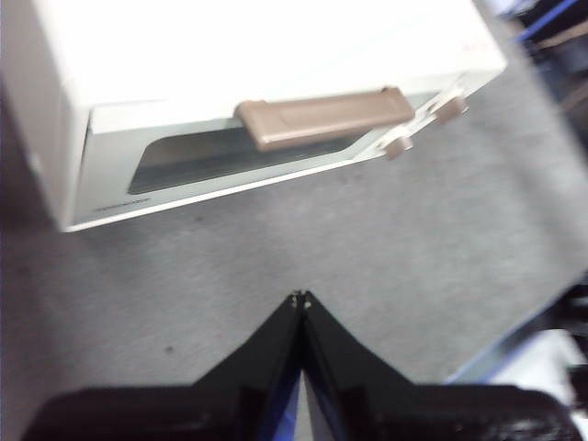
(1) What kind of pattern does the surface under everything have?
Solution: Grey with small dark speckles
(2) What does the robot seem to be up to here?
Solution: It seems to be approaching the white appliance, perhaps to open its door.
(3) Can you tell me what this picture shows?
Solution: A white, boxy appliance that looks like a toy or small oven, with a brownish handle, a dark window and knobs, sits on a grey speckled surface with dark gripper fingers at the bottom edge.
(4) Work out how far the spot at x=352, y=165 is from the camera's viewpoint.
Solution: approx. 20.9 inches
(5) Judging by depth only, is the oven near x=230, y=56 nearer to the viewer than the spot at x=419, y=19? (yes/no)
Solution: yes
